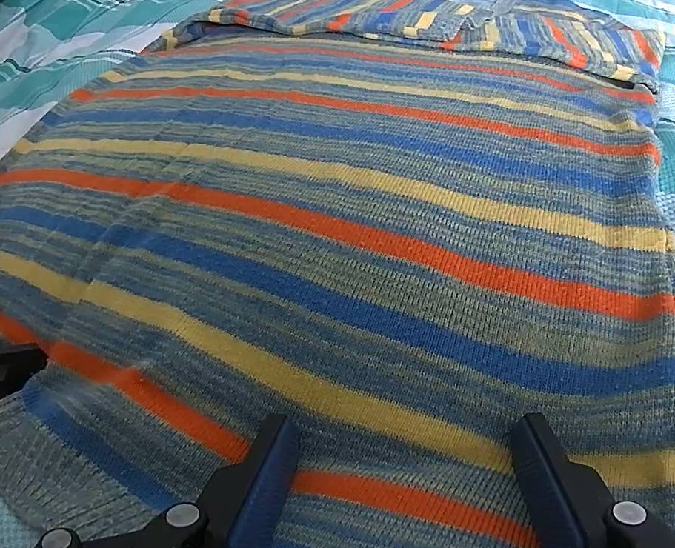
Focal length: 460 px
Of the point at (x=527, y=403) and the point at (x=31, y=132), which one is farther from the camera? The point at (x=31, y=132) is the farther one.
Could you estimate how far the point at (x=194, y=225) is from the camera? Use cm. About 15.6 cm.
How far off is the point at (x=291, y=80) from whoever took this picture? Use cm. I'd say 23.2 cm.
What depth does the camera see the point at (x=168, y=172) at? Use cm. Close to 18.1 cm.
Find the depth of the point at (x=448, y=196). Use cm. I'd estimate 15.2 cm.
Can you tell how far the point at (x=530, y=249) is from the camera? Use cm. Maybe 13.2 cm.
